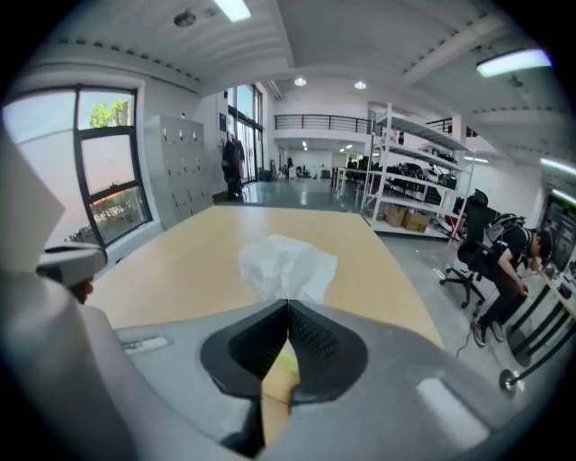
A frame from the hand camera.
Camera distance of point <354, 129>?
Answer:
13.9 ft
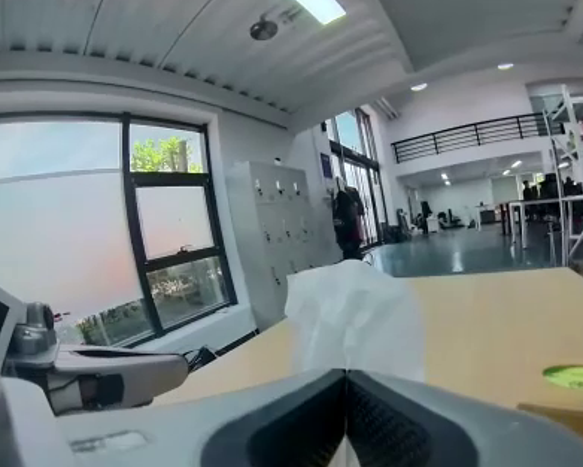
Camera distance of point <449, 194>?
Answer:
13.3 ft
